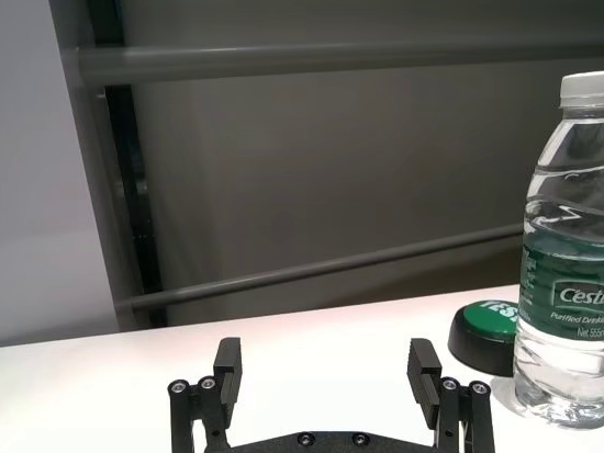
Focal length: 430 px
So how far is the spot at pixel (416, 423) from the bottle located at (577, 302), in millimeters? Number only.
131
What's the range from the camera to the spot at pixel (163, 373), in millimeters? Number only.
381
The spot at pixel (43, 363) or the bottle located at (577, 302): which one is nearer the camera?
bottle located at (577, 302)
How much greater is the camera distance to the spot at pixel (416, 423) than to the spot at pixel (596, 320), in millimeters? Number only.
42
camera to the spot at pixel (369, 137) distance pls
Give it in millimeters. Number only.
899
Is the camera more than 2000 millimetres away from the spot at pixel (242, 295)? Write 1 for yes and 0 for no.
0
From where this photo was taken, how far away is the spot at pixel (156, 150), in millimeters? Number only.
811
